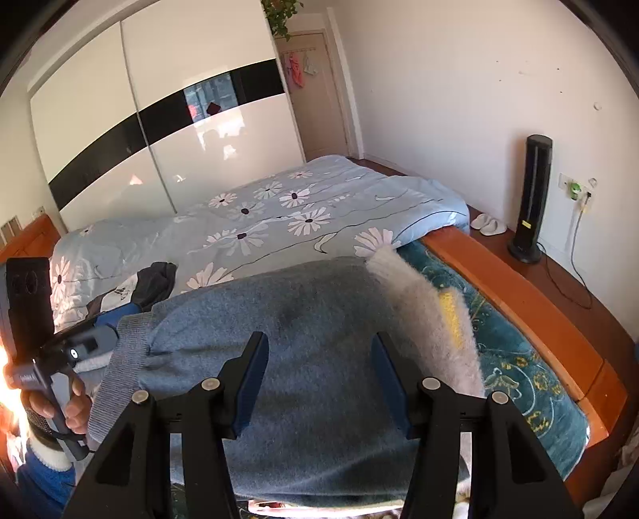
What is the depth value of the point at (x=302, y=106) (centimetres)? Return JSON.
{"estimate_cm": 255}
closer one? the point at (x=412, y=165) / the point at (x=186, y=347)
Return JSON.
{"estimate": "point at (x=186, y=347)"}
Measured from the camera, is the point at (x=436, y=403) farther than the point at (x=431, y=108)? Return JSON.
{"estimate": false}
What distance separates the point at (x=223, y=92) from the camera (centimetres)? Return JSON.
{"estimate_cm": 119}
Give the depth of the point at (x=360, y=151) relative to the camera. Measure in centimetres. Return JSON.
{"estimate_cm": 290}
